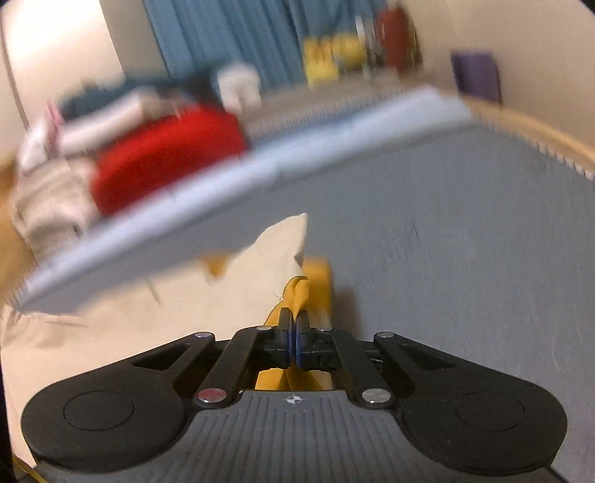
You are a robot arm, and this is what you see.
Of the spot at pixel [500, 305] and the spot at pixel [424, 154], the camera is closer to the spot at pixel [500, 305].
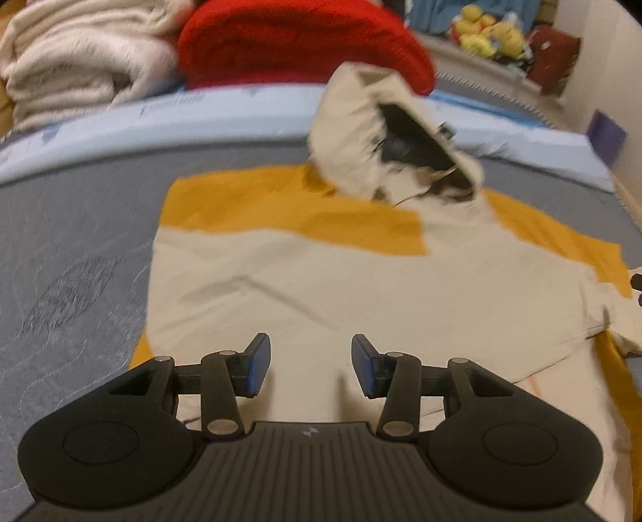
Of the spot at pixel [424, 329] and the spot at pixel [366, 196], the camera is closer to the spot at pixel [424, 329].
